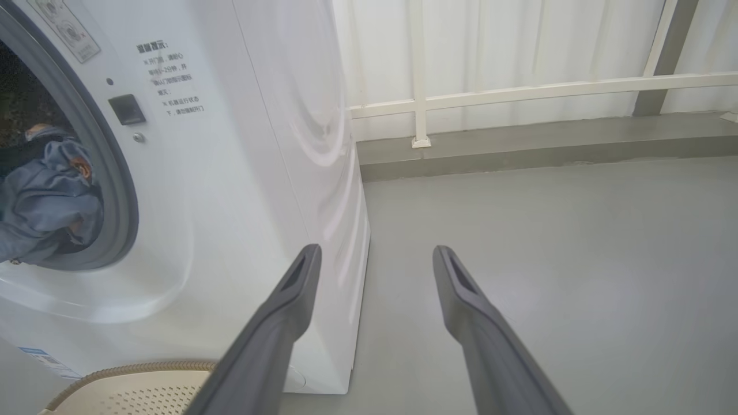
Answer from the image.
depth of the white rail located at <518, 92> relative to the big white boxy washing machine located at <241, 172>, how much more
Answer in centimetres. My estimate is 76.4 centimetres.
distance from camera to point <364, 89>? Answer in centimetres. Roughly 107.2 centimetres from the viewpoint.
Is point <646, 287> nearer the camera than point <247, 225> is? No
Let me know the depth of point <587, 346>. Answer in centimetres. It's roughly 47.2 centimetres from the lens.
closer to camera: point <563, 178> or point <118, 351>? I'd say point <118, 351>.
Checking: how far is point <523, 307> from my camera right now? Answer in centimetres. It's about 55.4 centimetres away.
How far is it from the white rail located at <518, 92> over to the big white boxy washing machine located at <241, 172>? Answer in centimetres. Straight line: 108.5 centimetres.
